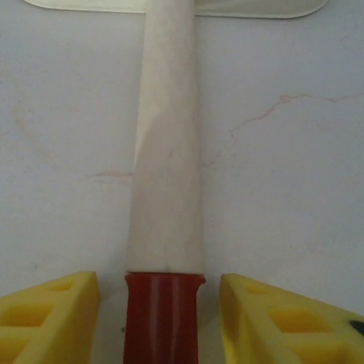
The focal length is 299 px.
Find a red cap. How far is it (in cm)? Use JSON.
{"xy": [164, 319], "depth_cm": 7.6}
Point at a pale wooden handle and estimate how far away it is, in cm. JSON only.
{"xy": [168, 152], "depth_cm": 10.2}
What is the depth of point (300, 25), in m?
0.136
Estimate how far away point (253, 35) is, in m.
0.133
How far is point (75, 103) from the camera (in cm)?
11.9
